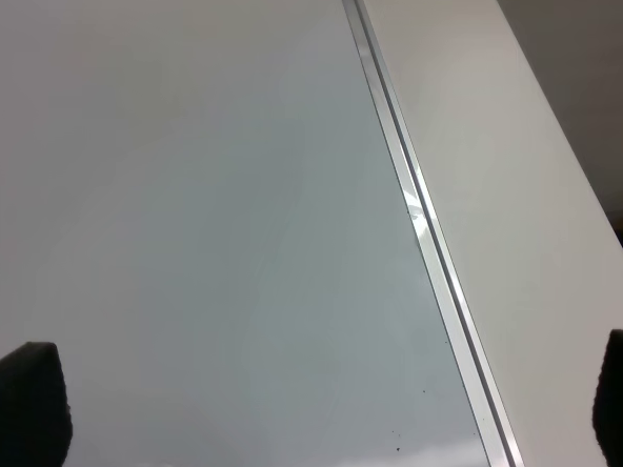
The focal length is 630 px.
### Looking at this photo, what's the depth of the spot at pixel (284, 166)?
46.7 cm.

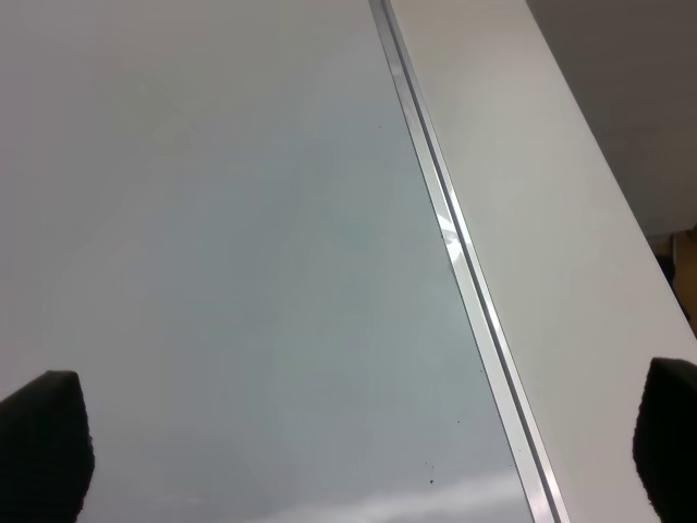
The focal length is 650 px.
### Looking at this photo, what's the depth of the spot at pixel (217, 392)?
37.7 cm.

